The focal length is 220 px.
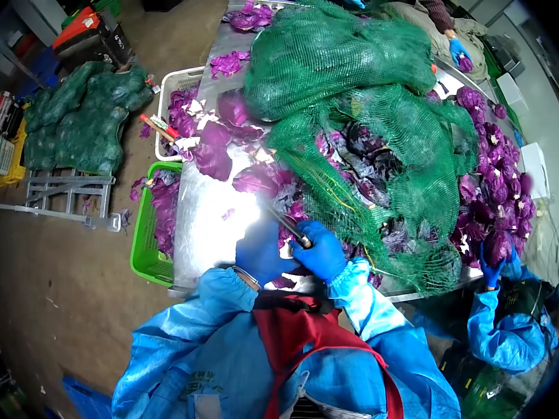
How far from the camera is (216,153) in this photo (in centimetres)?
49.4

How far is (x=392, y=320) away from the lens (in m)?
0.306

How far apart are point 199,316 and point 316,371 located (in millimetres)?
203

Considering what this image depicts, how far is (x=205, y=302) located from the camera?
12.10 inches

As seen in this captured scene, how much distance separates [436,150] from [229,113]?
0.564 m

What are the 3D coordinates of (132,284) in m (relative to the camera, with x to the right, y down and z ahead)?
(-0.898, 0.469, 1.042)

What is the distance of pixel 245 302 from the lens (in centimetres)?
31.7

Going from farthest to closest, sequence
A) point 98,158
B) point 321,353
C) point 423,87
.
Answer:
1. point 98,158
2. point 423,87
3. point 321,353

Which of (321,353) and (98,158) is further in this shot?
(98,158)

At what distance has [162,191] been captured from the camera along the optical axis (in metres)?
0.962

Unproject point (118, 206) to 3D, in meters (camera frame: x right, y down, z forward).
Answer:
(-1.003, -0.023, 1.072)

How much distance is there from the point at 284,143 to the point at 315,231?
22.5cm

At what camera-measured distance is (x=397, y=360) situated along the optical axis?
0.229m

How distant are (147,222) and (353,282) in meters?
1.009

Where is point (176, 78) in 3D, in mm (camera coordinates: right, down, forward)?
(-599, -785, 998)

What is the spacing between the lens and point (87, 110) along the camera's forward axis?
0.846 m

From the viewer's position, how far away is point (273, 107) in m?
0.448

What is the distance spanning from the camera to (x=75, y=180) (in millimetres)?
836

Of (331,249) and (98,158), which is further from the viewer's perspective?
(98,158)

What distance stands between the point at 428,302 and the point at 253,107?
0.991 meters

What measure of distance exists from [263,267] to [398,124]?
479 millimetres

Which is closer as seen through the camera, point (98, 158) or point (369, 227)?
point (369, 227)

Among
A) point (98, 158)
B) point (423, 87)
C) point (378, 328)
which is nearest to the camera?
point (378, 328)
